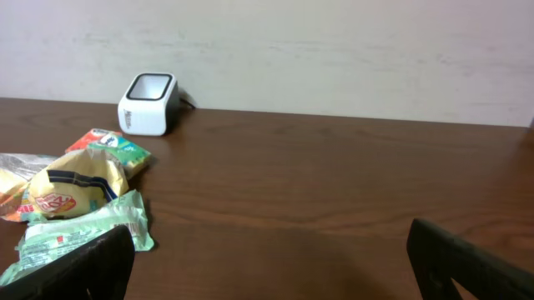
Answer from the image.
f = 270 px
To reach the packet at pixel [132, 155], the hand has to go left.
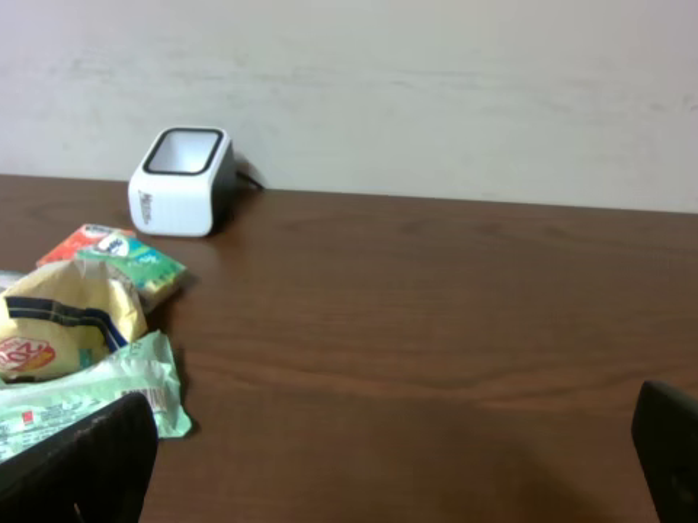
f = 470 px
To reach the packet at pixel [15, 414], the hand has to go left.
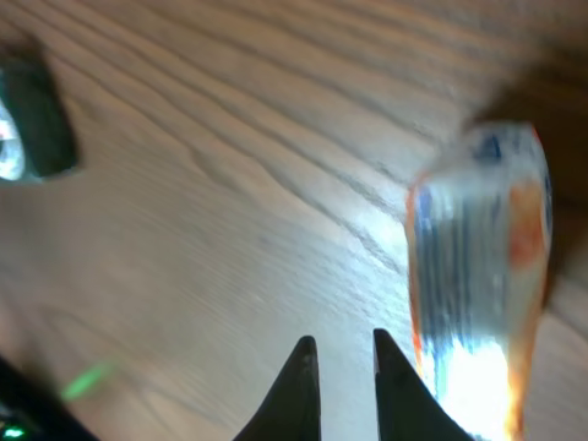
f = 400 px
To reach the green ointment box at pixel [7, 110], the hand has to go left.
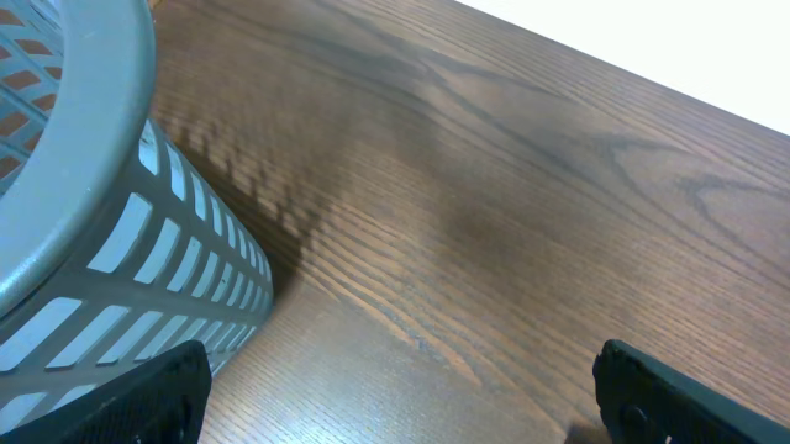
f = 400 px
To reach the grey basket at pixel [136, 275], the hand has to go left.
